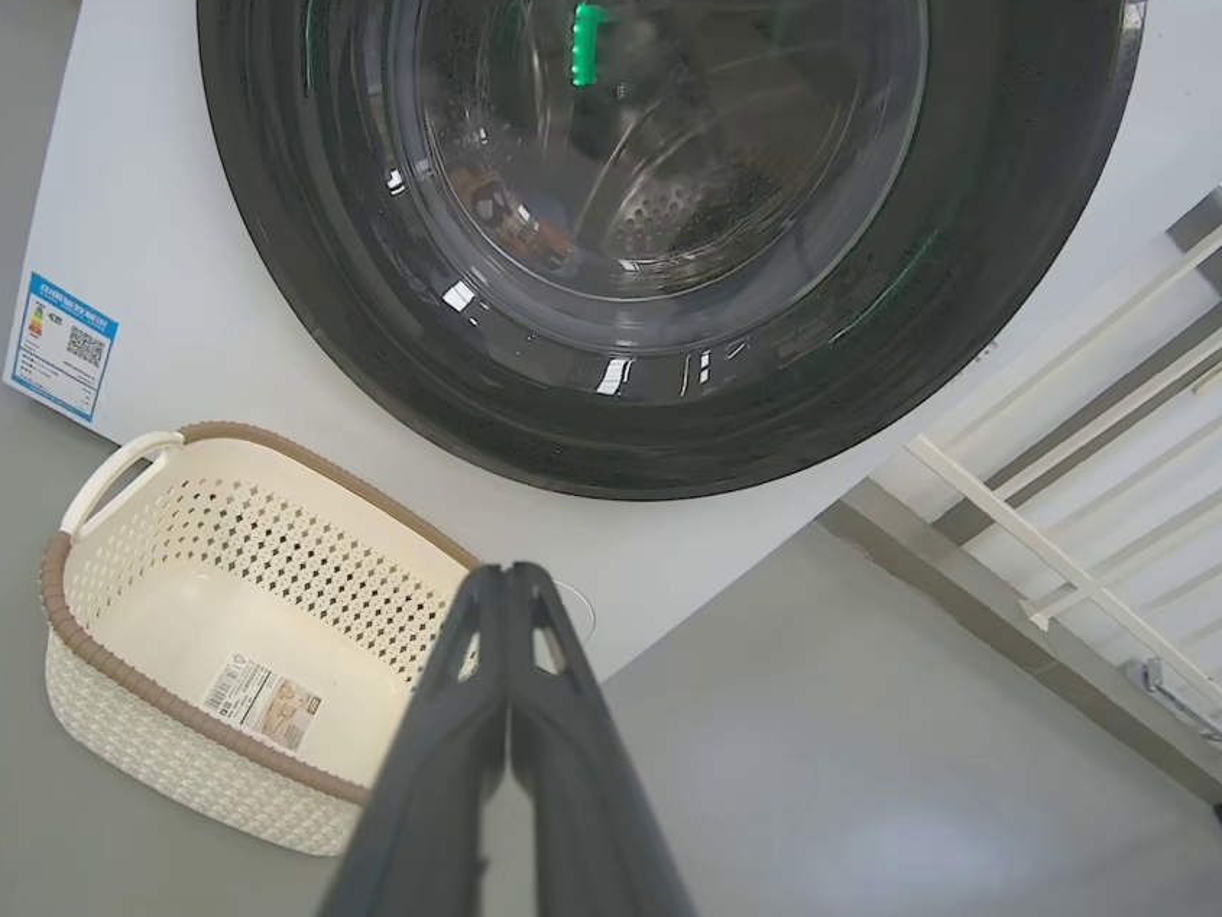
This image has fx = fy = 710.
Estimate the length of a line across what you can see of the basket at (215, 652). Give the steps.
True size ≈ 22.7 cm
Opposite edges: (153, 787), (308, 453)
Size in the image = √((308 − 153)² + (787 − 453)²) = 368 px
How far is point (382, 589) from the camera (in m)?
0.540
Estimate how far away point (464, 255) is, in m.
0.430
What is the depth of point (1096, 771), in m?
1.347
